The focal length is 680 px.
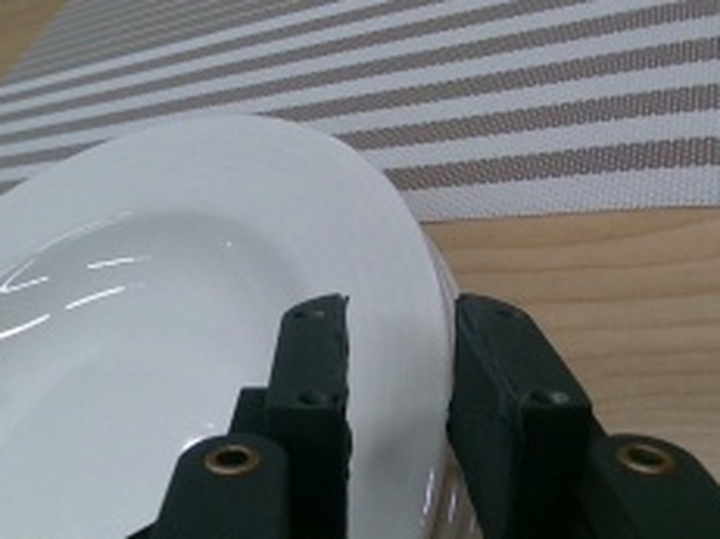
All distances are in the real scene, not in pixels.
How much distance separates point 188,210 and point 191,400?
53 mm

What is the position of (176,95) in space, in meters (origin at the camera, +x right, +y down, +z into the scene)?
(-0.094, -0.089, 0.351)

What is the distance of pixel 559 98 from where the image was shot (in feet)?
0.753

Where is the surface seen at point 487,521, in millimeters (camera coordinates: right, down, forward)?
(15, 30, 79)

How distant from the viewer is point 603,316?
171 millimetres

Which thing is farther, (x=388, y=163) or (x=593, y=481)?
(x=388, y=163)

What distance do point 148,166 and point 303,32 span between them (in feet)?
0.526

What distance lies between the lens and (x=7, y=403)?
0.202 metres

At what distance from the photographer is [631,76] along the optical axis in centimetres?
22.2

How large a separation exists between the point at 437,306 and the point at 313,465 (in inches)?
1.71

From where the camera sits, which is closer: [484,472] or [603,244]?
[484,472]

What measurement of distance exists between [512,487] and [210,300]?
5.12 inches

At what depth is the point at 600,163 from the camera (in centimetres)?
20.4

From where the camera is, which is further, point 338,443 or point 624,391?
point 624,391

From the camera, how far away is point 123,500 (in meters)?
0.169

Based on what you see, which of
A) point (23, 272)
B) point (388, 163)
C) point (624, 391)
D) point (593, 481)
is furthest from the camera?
point (388, 163)

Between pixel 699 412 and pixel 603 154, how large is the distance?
0.290ft

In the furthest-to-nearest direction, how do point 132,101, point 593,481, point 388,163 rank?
point 132,101
point 388,163
point 593,481

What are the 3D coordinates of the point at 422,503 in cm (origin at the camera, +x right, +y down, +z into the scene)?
(0.8, 3.0, 8.7)

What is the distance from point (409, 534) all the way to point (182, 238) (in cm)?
12.9

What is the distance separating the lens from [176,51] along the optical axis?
0.385 m

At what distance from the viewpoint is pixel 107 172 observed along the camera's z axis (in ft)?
0.694

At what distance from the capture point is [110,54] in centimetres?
42.5
